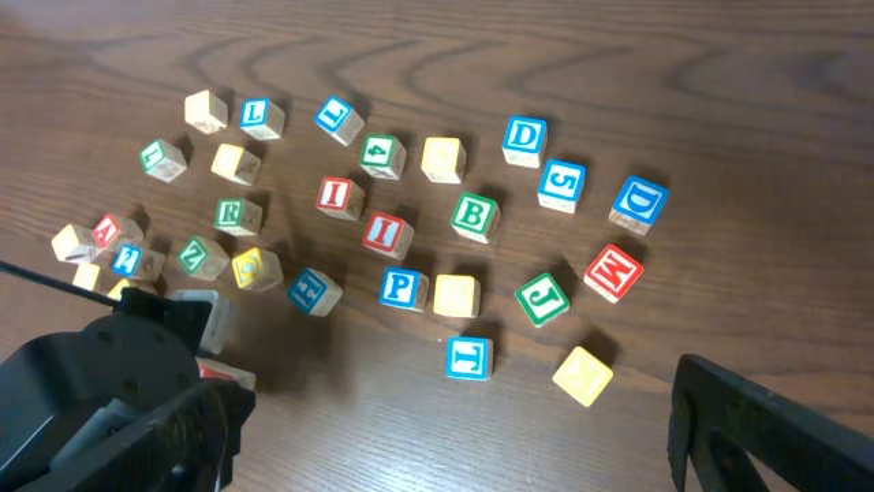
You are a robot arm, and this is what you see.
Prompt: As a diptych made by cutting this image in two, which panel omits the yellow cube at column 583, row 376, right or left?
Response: Left.

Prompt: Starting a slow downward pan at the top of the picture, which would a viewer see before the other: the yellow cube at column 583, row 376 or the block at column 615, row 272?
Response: The block.

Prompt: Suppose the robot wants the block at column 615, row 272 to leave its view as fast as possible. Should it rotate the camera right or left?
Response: Left.

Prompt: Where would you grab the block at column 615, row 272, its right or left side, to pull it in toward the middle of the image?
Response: Left.

